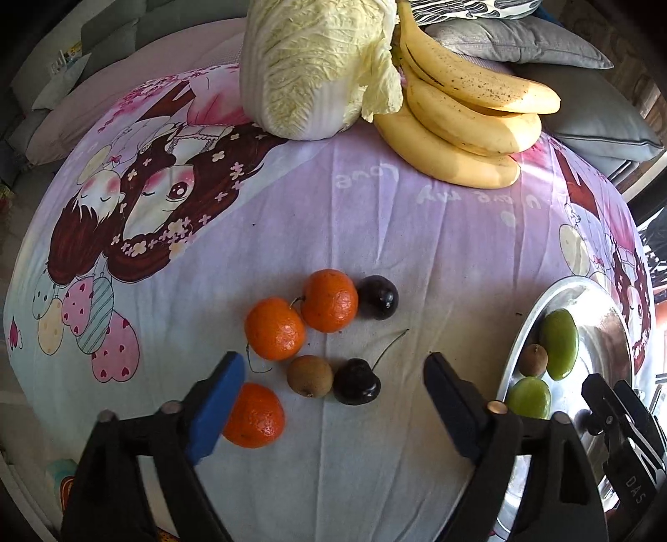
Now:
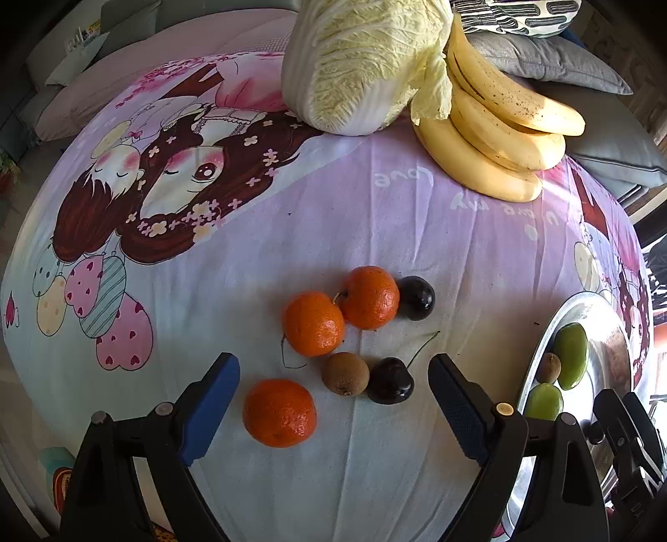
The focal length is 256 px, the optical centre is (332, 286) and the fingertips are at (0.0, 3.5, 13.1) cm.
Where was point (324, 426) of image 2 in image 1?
[296, 427]
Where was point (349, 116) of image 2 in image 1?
[306, 122]
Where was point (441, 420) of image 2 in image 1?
[417, 418]
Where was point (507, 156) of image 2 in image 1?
[473, 142]
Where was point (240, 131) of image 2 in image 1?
[209, 147]
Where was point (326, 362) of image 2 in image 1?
[290, 365]
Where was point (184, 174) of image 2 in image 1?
[159, 194]
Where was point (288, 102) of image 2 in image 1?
[249, 115]
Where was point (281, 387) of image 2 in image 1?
[246, 390]
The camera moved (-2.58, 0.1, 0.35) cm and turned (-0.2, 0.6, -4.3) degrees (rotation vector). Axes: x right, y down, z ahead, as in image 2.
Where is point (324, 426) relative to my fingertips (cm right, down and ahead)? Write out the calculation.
In image 1: (296, 427)
Lens distortion: too large to triangulate
Depth ~ 13.7 cm
Right of the camera ~ -0.4 cm
Down from the camera ~ 8.3 cm
From the fingertips = (right, down, depth) - fingertips = (-0.4, 8.3, 13.7) - (0.0, 3.5, 13.1) = (-0.4, 4.8, 0.6) cm
Would the fingertips close on that exact spot? no
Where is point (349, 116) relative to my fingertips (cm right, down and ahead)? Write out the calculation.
In image 1: (306, 122)
Lens distortion: too large to triangulate
Depth ~ 16.6 cm
Right of the camera ~ 1.3 cm
Down from the camera ~ -13.1 cm
From the fingertips = (right, down, depth) - fingertips = (1.3, -13.1, 16.6) - (0.0, 3.5, 13.1) = (1.3, -16.6, 3.5) cm
Would the fingertips close on that exact spot? no
